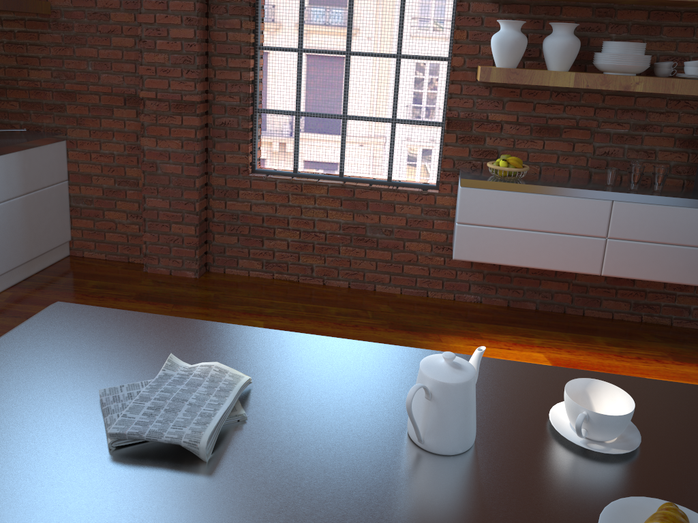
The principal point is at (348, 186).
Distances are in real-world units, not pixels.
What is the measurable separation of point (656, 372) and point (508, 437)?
2.49 m

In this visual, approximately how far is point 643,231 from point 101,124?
338 centimetres

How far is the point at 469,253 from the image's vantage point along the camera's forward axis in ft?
11.2

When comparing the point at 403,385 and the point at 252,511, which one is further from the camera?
the point at 403,385

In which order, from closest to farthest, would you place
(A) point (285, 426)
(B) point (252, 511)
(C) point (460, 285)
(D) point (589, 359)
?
(B) point (252, 511) → (A) point (285, 426) → (D) point (589, 359) → (C) point (460, 285)

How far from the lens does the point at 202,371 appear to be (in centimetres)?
113

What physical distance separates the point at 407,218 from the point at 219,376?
2738 millimetres

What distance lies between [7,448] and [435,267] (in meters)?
3.08

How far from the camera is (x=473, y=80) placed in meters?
3.52

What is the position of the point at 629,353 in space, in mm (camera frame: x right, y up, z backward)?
(1532, -913, -3276)

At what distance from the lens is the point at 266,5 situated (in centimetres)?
695

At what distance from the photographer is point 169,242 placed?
12.9 feet

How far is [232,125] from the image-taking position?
3.82 meters

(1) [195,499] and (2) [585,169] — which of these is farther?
(2) [585,169]

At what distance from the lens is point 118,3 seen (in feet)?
12.4

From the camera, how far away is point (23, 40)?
3.93 metres

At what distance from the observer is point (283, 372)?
3.97 ft

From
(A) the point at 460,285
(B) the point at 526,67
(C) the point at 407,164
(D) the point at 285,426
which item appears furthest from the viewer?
(C) the point at 407,164

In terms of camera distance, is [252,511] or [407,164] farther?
[407,164]

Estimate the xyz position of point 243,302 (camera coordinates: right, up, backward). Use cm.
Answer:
(-64, -71, -363)

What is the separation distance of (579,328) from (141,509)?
125 inches

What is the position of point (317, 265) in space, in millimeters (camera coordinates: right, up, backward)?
(-209, -526, -3952)

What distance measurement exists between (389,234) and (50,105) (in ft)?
7.91
